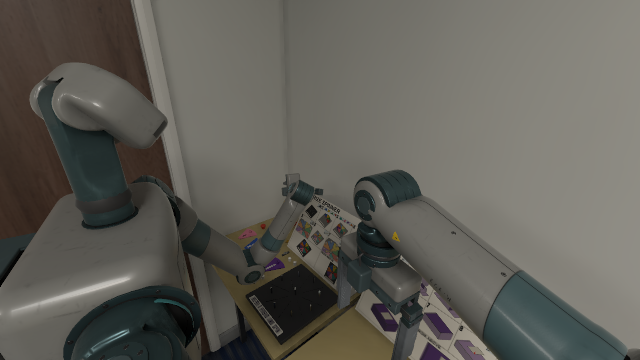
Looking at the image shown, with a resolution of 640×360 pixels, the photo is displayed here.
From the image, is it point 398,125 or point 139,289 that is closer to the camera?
point 139,289

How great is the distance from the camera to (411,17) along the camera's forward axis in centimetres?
76.3

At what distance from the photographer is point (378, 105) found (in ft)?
3.05

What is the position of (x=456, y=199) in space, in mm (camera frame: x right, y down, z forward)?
(421, 60, 792)

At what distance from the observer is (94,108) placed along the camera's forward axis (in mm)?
294

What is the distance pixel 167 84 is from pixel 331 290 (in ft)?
3.40

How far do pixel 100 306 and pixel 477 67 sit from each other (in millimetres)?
869

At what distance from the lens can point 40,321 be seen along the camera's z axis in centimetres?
25.9

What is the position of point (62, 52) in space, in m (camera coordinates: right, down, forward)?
(-0.811, -0.401, 0.808)

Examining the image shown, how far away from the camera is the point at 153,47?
3.068 feet

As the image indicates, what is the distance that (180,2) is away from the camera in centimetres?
95.5

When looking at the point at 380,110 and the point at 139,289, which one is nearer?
the point at 139,289

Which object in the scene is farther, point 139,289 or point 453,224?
point 139,289

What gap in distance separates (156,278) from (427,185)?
2.575 ft

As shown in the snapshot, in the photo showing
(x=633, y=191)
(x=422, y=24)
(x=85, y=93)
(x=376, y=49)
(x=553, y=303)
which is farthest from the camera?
(x=376, y=49)

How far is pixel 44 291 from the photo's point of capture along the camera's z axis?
10.43 inches

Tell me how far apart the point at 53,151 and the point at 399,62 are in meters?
1.19

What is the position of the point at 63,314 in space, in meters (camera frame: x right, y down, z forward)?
(-0.268, 0.140, 0.268)

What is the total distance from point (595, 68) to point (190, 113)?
1.25 meters

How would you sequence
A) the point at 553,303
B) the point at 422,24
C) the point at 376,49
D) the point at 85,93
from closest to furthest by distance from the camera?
the point at 553,303, the point at 85,93, the point at 422,24, the point at 376,49

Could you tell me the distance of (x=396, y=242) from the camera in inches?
11.45

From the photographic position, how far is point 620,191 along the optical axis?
52.6 cm

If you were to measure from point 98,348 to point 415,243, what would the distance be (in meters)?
0.34
